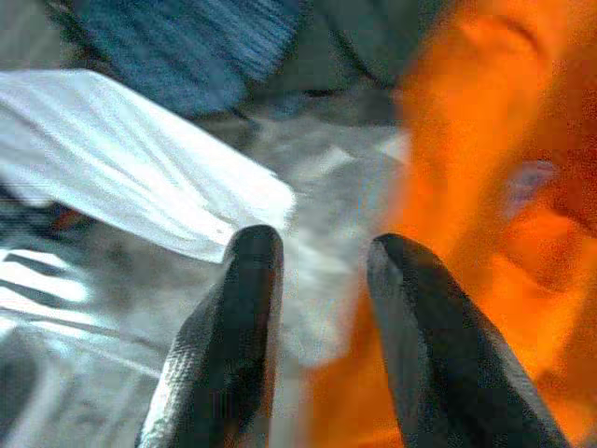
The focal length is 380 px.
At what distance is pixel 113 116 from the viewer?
0.678 m

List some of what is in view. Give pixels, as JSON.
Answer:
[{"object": "orange cloth", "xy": [466, 187]}]

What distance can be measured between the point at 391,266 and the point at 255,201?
2.603ft

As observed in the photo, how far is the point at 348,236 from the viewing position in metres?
0.969

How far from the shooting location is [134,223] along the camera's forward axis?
2.791 feet

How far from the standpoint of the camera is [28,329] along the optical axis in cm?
85.1

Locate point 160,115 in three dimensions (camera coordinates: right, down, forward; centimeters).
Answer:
(-25.9, -20.1, 69.9)

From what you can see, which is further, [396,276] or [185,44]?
[185,44]

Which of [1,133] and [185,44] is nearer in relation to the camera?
[1,133]

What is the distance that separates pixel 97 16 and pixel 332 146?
2.206 feet

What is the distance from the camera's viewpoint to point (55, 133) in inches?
26.41

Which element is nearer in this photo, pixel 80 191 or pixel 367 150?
pixel 80 191

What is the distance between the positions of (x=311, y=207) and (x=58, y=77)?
662 mm

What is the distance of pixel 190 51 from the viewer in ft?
2.838

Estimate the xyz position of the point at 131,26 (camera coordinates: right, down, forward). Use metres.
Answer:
(-0.375, -0.437, 0.832)

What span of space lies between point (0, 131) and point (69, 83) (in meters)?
0.180

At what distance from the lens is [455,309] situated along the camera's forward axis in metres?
0.066

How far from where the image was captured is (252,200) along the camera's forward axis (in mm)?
859
